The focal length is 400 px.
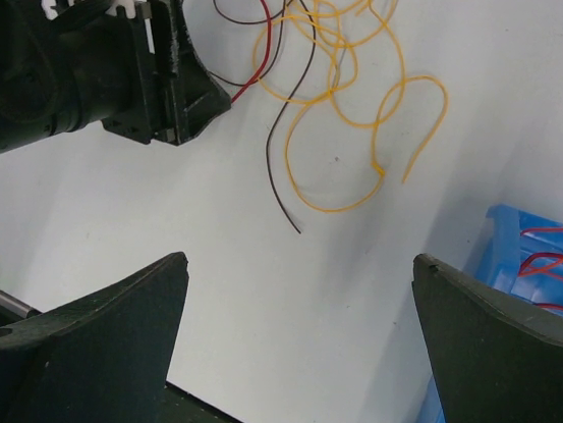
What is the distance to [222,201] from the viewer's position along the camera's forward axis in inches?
14.59

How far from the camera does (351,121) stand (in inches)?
13.33

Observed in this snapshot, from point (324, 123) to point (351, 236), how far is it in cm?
10.1

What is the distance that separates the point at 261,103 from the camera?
0.365m

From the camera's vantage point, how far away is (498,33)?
12.09 inches

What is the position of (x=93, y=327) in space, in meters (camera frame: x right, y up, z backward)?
(-0.040, -0.024, -0.085)

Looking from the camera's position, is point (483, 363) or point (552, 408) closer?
point (552, 408)

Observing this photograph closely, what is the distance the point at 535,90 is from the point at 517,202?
88mm

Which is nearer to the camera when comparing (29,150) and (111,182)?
(111,182)

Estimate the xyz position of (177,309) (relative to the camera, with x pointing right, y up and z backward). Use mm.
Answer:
(-36, -34, -139)

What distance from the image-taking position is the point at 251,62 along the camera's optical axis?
37.0cm

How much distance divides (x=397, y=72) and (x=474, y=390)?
0.290 m

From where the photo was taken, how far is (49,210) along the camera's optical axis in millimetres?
431

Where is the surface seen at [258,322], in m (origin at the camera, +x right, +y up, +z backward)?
(-0.021, -0.098, -0.353)

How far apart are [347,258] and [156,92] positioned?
193mm

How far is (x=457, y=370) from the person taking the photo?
0.339 feet

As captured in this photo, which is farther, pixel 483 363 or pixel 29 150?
pixel 29 150

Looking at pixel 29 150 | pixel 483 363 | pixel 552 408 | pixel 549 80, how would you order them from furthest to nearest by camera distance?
1. pixel 29 150
2. pixel 549 80
3. pixel 483 363
4. pixel 552 408

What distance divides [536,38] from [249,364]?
0.357m

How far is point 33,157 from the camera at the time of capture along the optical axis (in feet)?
1.448

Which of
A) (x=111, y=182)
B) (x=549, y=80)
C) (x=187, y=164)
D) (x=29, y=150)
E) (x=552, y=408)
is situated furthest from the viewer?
(x=29, y=150)

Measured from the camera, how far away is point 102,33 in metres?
0.247

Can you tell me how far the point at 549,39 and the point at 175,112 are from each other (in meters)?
0.287
